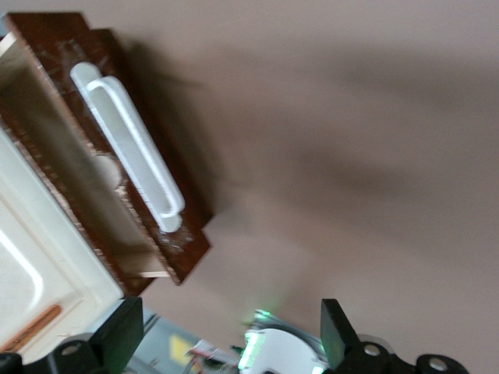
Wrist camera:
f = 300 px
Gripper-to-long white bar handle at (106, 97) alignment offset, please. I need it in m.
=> 0.142 metres left and 0.124 metres up
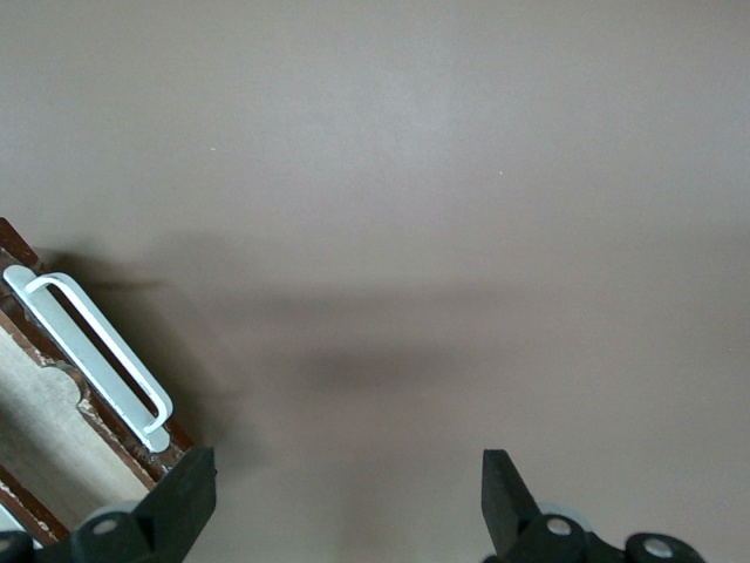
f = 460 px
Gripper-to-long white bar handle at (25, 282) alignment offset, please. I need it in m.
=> 0.297 metres left and 0.018 metres up
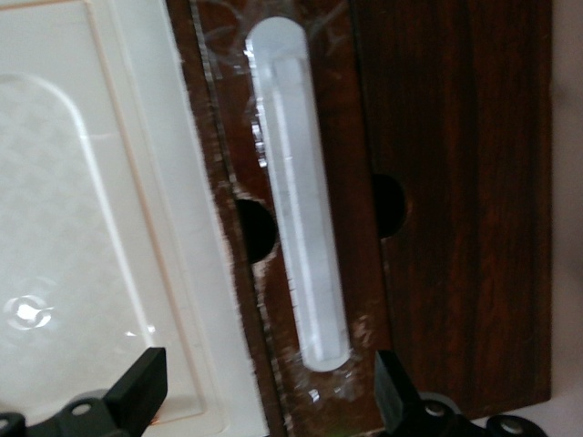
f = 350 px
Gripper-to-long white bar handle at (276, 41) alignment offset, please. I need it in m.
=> 0.003 metres right and 0.140 metres up
